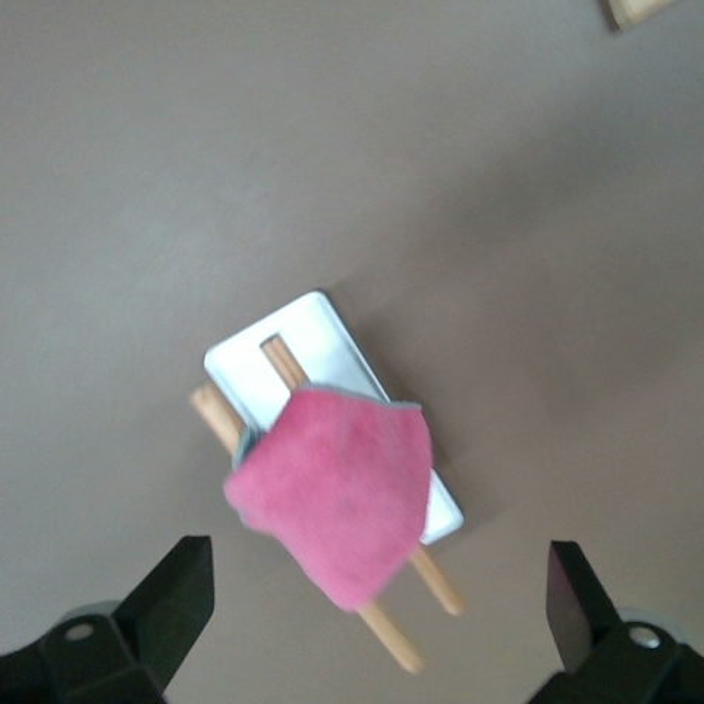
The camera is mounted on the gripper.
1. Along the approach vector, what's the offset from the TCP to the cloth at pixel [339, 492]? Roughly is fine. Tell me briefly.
7 inches along the approach axis.
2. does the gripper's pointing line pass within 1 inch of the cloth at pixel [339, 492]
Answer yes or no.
no
